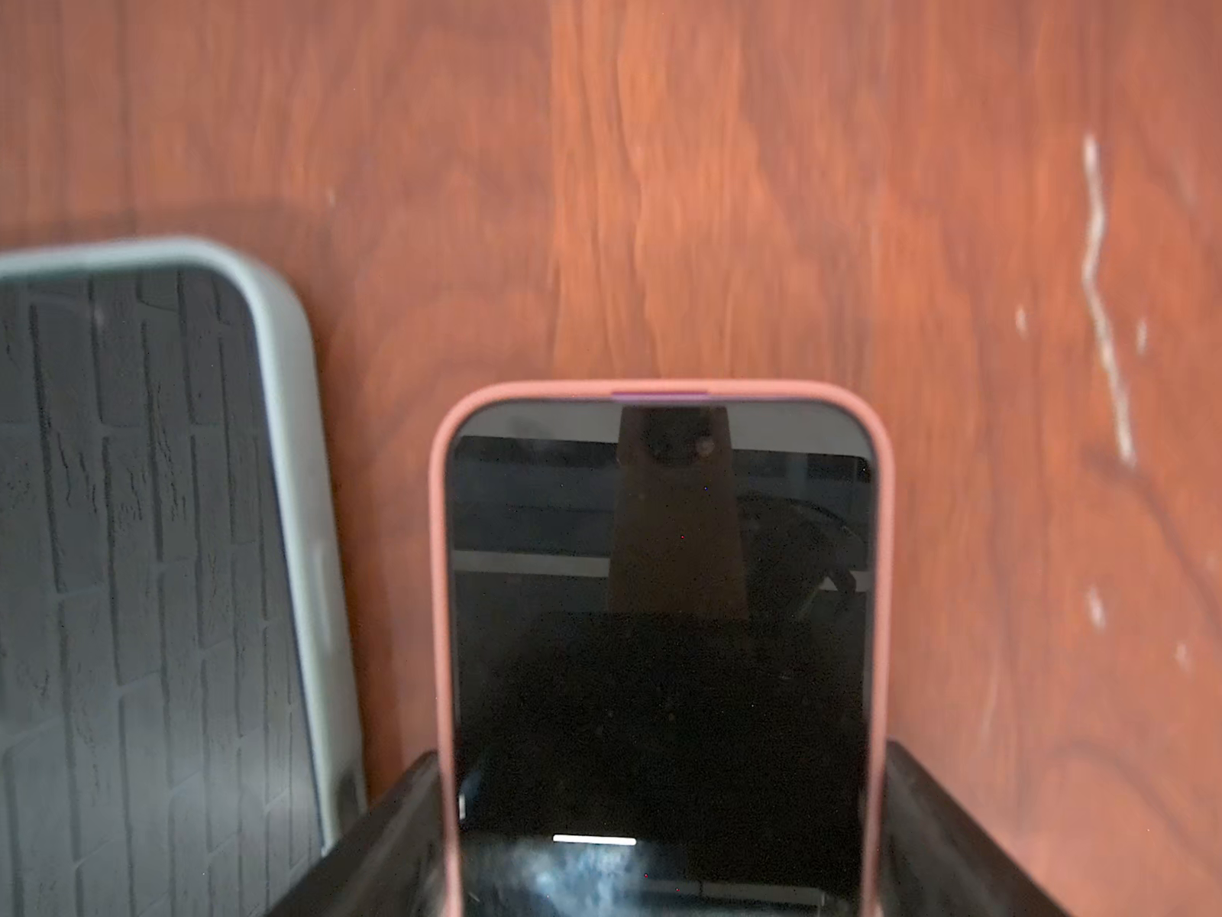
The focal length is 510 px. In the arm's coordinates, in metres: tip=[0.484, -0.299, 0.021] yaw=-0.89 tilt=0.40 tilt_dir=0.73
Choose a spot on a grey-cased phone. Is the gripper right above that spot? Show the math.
Grey-cased phone: pixel (100, 555)
Spot straight below the gripper: (665, 760)
Gap right in the image ≈ -0.101 m
Gap up in the image ≈ 0.037 m
Image right, in the arm's axes = (cos(yaw), sin(yaw)) = (cos(-0.89), sin(-0.89)) = (0.629, -0.777)
Image up, in the arm's axes = (-sin(yaw), cos(yaw)) = (0.777, 0.629)
Move = gap right · image right + gap up · image up = -0.101 · (0.629, -0.777) + 0.037 · (0.777, 0.629) = (-0.035, 0.102) m
Goal = tip + move = (0.484, -0.299) + (-0.035, 0.102) = (0.449, -0.197) m
Distance to move = √((-0.035)² + 0.102²) = 0.108 m
Lined up (within 0.02 m)? 0.108 ≥ 0.02, so no
